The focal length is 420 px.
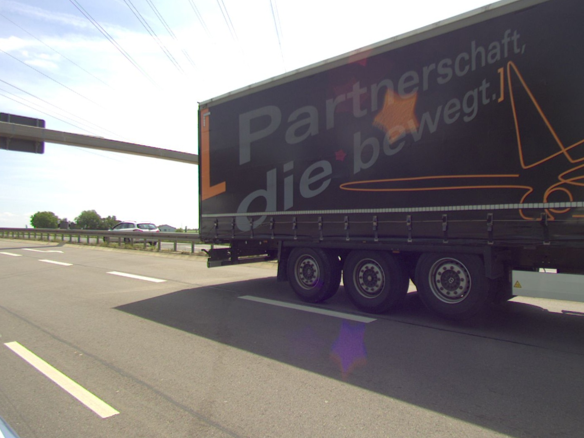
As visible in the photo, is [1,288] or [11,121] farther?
[11,121]

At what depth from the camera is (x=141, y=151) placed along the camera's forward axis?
2937 cm

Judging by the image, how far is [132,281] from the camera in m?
10.4

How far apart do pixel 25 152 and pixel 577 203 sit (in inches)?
1134

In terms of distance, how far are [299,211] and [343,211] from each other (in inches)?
37.4

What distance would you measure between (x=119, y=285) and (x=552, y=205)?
29.1 feet

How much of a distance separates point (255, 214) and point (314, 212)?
1541 millimetres

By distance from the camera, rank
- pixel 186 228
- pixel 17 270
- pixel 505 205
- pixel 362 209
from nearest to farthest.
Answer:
pixel 505 205, pixel 362 209, pixel 17 270, pixel 186 228

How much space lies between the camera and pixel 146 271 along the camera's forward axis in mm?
12411

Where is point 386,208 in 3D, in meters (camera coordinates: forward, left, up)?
(5.90, -1.35, 0.15)

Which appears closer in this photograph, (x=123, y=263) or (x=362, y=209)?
(x=362, y=209)

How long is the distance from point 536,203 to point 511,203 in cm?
27

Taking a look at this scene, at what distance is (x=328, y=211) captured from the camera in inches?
264

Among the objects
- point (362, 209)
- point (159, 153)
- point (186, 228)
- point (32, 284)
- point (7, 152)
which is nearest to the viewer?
point (362, 209)

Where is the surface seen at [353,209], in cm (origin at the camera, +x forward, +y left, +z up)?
(633, -94, 14)

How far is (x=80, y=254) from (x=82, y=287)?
35.7 ft

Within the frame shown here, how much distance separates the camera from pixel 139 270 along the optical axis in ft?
42.7

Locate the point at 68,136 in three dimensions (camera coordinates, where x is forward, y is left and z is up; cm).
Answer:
(2614, 1329, 480)

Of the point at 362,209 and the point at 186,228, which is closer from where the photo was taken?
the point at 362,209

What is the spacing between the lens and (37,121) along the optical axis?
86.0ft

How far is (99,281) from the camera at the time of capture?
10.7m

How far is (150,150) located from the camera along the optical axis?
97.5 feet

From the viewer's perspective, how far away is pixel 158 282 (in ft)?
33.3
